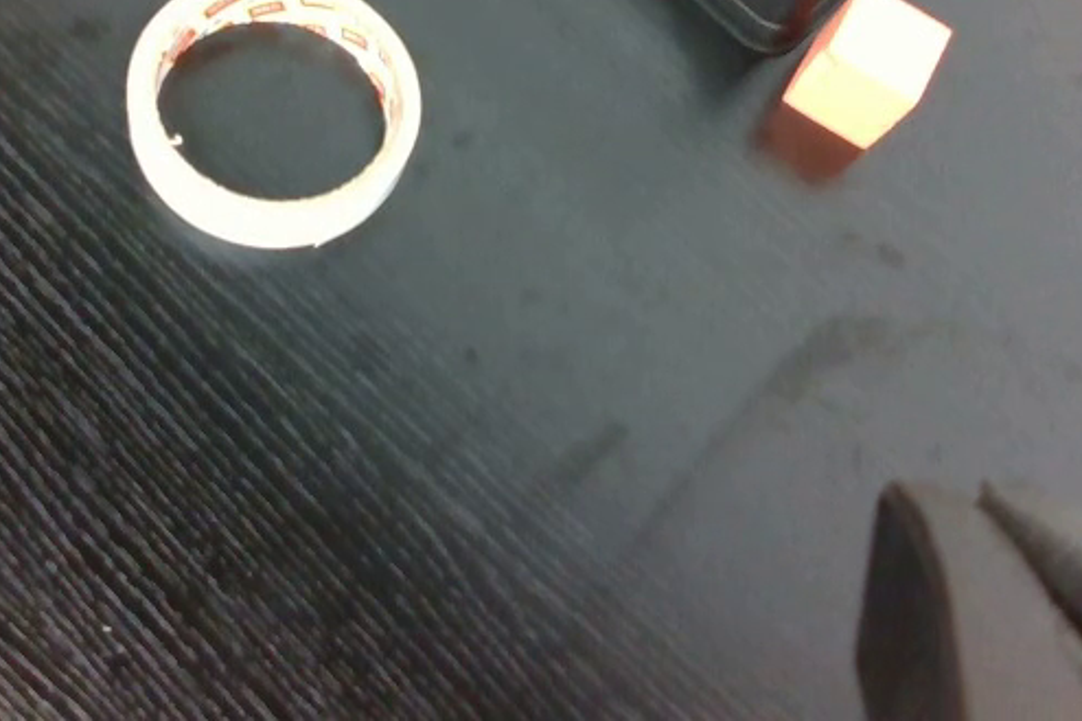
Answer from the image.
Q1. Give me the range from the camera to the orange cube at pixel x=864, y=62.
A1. 456 mm.

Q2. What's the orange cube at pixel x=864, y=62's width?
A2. 40 mm.

